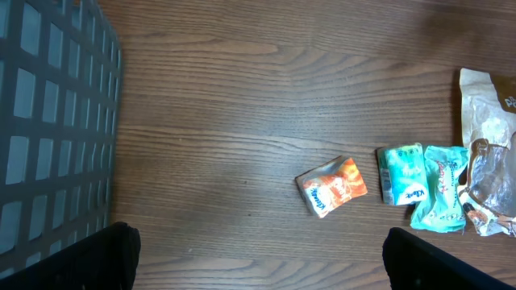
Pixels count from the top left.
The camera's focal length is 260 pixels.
[request] Viewing the camera frame through a mirror by mistake, on which side of the gripper would the small orange packet at (332, 184) seem to be, right or left? Format: JSON
[reply] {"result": "left"}
[request] To push the grey plastic basket at (60, 44) aside, should the gripper travel along the left or right part of the frame? Format: JSON
[reply] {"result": "left"}
